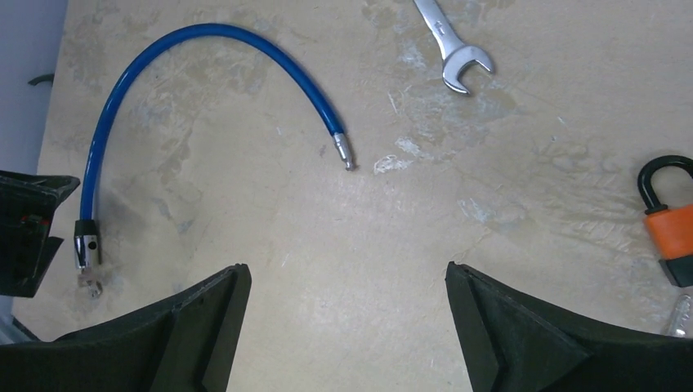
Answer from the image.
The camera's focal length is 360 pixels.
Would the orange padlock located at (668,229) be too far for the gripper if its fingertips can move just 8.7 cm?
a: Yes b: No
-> a
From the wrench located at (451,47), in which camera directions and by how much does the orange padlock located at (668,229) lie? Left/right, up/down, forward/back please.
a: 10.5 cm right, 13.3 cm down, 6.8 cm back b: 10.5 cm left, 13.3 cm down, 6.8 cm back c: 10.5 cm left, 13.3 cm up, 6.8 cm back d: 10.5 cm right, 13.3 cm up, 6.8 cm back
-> a
